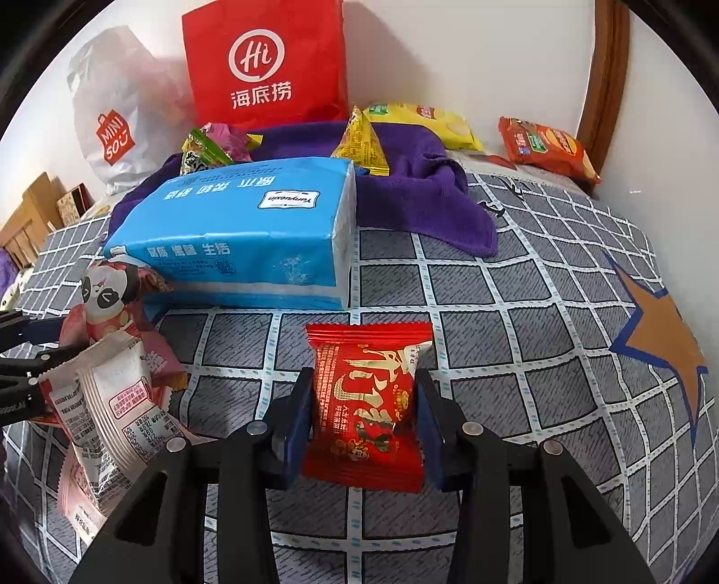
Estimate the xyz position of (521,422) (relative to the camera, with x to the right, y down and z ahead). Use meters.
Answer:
(0.073, 0.054, 0.107)

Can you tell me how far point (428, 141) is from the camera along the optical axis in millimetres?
270

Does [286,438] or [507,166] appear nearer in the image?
[286,438]

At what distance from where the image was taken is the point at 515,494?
83mm

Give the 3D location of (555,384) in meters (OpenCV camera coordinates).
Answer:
(0.099, 0.041, 0.116)

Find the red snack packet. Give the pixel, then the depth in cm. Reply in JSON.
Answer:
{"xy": [366, 404], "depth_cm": 9.6}

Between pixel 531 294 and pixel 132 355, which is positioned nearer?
pixel 132 355

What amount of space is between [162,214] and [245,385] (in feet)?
0.351

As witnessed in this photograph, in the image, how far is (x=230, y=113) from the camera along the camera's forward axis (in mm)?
297

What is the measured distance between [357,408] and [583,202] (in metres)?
0.360

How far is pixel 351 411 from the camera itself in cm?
9.5

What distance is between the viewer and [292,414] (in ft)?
0.274

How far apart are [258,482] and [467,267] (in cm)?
16.4

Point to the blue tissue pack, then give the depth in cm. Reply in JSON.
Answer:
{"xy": [243, 234], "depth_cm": 10.8}

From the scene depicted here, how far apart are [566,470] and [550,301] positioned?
0.416ft

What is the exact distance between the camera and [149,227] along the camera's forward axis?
11.6 cm

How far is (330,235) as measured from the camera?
0.351ft

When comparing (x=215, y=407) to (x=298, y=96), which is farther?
(x=298, y=96)

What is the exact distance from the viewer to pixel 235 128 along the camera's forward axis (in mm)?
256
